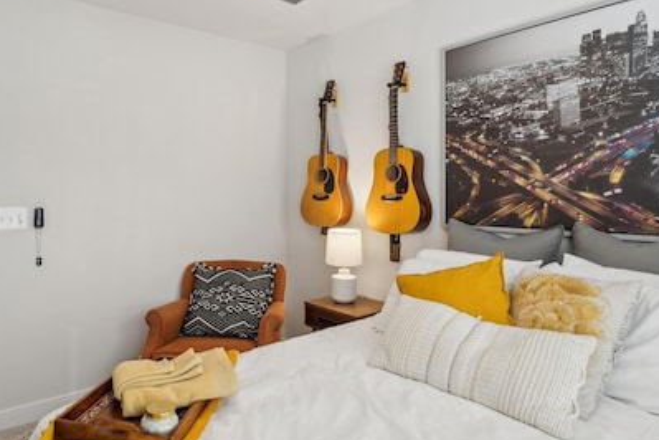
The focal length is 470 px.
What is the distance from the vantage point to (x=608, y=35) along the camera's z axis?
210 cm

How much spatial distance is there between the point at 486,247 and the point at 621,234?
20.9 inches

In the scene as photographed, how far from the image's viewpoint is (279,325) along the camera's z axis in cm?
276

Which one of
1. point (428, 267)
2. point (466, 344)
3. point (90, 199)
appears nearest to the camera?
point (466, 344)

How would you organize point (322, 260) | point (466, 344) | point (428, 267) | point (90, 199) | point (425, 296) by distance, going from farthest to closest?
point (322, 260), point (90, 199), point (428, 267), point (425, 296), point (466, 344)

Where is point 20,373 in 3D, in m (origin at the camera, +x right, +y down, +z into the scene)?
(-1.76, 0.87, 2.59)

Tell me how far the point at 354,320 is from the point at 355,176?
98cm

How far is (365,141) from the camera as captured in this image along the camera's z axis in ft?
10.4

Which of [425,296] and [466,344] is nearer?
[466,344]

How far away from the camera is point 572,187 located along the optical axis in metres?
2.23

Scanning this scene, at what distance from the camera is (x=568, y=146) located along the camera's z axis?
7.33 feet

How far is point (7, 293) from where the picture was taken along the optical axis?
252 cm

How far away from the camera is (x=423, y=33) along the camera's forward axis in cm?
280

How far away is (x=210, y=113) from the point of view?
3.31m

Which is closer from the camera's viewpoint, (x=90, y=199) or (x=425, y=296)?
(x=425, y=296)

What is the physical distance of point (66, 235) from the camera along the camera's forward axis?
2.71m

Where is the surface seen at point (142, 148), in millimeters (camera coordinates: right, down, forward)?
(-1227, -474, 2985)

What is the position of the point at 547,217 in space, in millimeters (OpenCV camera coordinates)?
(1000, -19, 2315)

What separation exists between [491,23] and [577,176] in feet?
2.97

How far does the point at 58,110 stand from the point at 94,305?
120cm

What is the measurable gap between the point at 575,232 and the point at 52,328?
2.81 meters

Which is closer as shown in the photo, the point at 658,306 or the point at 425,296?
the point at 658,306

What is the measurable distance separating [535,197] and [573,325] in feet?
3.02
